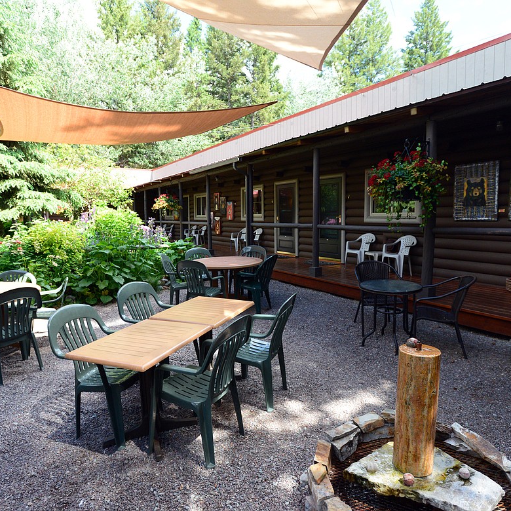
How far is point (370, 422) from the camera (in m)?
2.082
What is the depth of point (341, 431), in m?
1.960
